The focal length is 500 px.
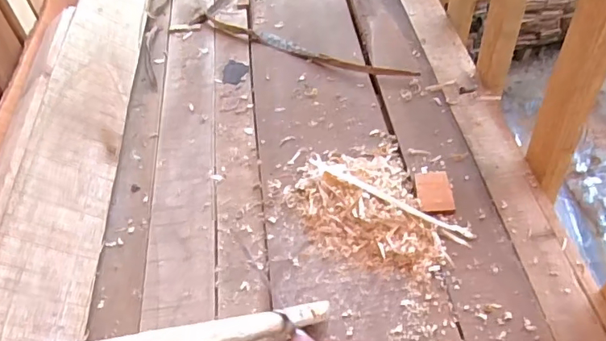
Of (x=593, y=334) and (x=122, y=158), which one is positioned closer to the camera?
(x=593, y=334)

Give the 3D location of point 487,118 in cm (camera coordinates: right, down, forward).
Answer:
(27.7, -7.8, 75.2)

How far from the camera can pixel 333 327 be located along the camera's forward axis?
0.547m

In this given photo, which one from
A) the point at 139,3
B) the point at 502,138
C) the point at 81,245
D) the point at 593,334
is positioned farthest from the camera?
the point at 139,3

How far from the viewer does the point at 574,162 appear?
1197 mm

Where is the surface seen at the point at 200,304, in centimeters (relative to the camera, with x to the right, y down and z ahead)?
(-12.0, 15.6, 57.9)

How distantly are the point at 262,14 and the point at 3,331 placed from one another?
69.1cm

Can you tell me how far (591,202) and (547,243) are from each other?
63.6 cm

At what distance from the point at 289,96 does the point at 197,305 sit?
360mm

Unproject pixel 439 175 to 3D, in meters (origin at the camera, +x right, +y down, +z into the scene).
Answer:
(0.181, 0.006, 0.664)

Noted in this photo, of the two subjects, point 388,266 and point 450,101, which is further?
point 450,101

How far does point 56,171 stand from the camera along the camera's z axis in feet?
2.098

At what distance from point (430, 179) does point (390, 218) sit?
0.094 m

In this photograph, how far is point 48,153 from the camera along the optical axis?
0.645 meters

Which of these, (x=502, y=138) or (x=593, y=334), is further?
(x=502, y=138)

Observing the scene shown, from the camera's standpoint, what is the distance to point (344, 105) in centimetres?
78.2

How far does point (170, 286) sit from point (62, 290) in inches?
4.64

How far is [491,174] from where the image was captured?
2.186 feet

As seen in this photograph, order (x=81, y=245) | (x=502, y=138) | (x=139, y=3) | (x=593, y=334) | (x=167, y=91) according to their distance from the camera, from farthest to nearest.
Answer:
1. (x=139, y=3)
2. (x=167, y=91)
3. (x=502, y=138)
4. (x=81, y=245)
5. (x=593, y=334)

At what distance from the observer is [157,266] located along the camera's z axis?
0.610 m

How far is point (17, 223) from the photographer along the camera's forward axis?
56.5 centimetres

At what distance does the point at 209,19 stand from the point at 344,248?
0.573 meters

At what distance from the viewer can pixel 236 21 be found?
95.1cm
